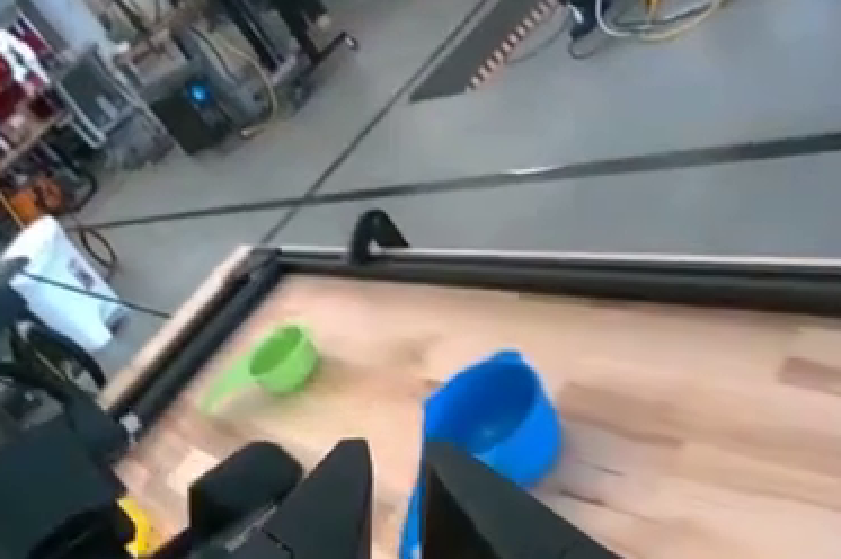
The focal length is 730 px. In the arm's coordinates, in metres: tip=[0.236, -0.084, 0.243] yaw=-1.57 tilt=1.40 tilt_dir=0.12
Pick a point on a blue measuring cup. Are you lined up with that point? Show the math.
Blue measuring cup: at (490, 413)
Spot straight below the gripper: below the image
Error right in the image ≈ -0.046 m
Error up in the image ≈ 0.282 m
Image right, in the arm's axes = (cos(yaw), sin(yaw)) = (cos(-1.57), sin(-1.57)) = (0.001, -1.000)
Image up, in the arm's axes = (-sin(yaw), cos(yaw)) = (1.000, 0.001)
Move = error right * image right + error up * image up = -0.046 * (0.001, -1.000) + 0.282 * (1.000, 0.001) = (0.282, 0.046) m
Target = tip + move = (0.236, -0.084) + (0.282, 0.046) = (0.518, -0.038) m
Distance to move = sqrt(0.282^2 + 0.046^2) = 0.286 m
Lined up (within 0.02 m)? 0.286 >= 0.02, so no
